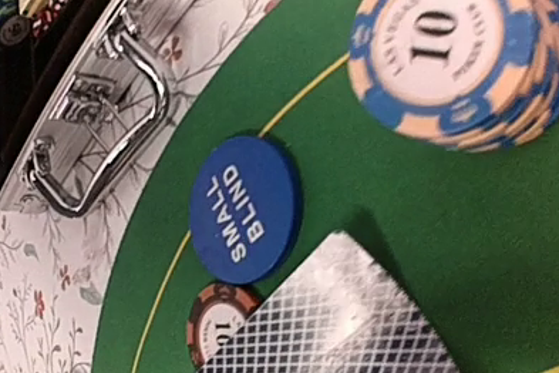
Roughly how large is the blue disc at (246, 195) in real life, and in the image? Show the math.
Physical size: about 4.7 cm
Opposite edges: (246, 137), (246, 284)
Apparent size = 284 - 137 = 147 px
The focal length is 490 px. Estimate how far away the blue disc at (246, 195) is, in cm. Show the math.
Distance from the camera = focal length * physical size / apparent size = 490 * 4.7 / 147 = 15.7 cm
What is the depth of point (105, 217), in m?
0.22
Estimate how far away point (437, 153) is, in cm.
11.6
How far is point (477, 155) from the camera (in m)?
0.11
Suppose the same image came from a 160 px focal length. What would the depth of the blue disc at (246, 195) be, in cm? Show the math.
Distance from the camera = focal length * physical size / apparent size = 160 * 4.7 / 147 = 5.1 cm
